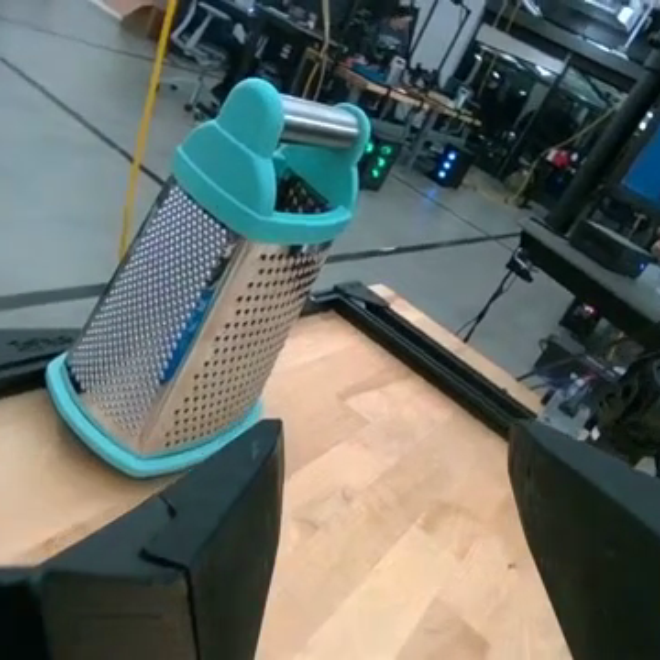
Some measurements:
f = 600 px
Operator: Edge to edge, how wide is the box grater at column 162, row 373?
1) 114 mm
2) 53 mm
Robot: 1)
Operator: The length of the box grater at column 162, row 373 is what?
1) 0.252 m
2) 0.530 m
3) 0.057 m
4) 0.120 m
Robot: 1)
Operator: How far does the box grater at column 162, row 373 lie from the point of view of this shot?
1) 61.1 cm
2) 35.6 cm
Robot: 2)
